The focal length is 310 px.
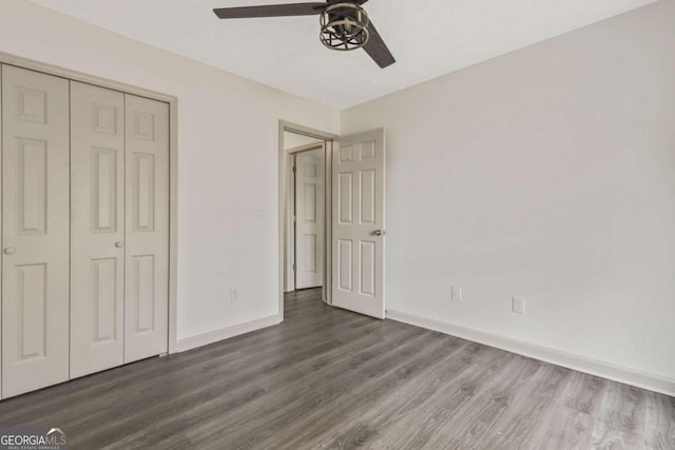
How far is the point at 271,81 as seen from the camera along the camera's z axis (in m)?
3.13

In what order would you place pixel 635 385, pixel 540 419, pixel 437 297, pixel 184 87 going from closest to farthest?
pixel 540 419 → pixel 635 385 → pixel 184 87 → pixel 437 297

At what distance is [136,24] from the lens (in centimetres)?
220

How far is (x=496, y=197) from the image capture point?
106 inches

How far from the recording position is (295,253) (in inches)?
187

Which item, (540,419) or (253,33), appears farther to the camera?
(253,33)

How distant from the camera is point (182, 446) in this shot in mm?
1489

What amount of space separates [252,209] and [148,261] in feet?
3.37

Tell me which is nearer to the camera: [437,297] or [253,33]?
[253,33]

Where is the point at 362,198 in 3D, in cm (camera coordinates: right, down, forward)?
(29, -31, 358)

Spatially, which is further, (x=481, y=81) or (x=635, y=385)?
(x=481, y=81)

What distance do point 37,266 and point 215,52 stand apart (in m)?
2.04

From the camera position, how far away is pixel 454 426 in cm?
166

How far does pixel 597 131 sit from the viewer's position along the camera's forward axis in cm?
219

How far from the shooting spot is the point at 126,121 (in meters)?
2.33

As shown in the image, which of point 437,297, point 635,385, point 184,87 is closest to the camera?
point 635,385

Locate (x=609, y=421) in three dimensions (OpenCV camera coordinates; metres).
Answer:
(1.51, 1.09, 1.70)

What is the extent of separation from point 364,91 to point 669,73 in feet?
7.76

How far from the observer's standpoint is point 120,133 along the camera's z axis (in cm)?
230

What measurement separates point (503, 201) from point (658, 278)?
1.07m

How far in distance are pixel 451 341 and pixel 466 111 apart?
2139 mm

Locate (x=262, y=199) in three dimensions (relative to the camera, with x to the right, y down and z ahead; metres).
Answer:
(-0.78, -0.26, 3.17)

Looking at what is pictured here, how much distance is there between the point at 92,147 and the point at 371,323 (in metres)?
2.89
